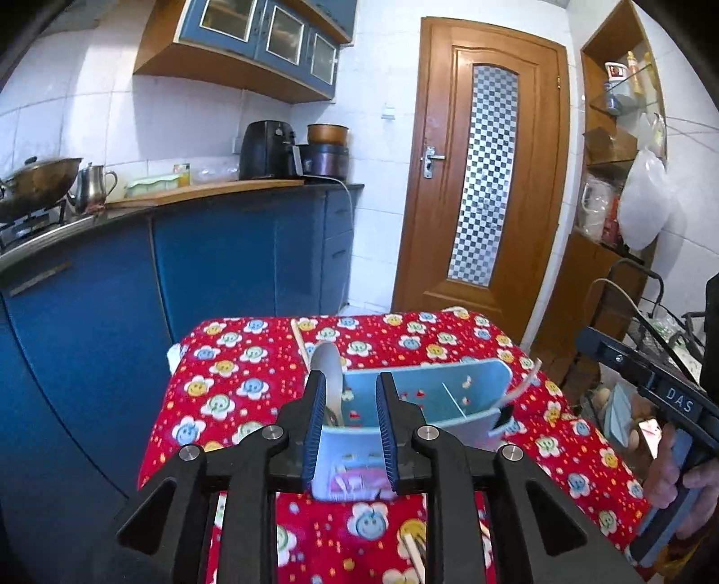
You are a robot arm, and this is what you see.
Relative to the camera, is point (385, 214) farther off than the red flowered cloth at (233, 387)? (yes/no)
Yes
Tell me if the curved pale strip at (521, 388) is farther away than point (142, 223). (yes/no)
No
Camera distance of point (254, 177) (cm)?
105.0 cm
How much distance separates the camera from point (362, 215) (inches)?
61.9 in
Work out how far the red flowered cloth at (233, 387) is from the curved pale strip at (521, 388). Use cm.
33.1 cm
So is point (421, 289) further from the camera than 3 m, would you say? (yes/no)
No
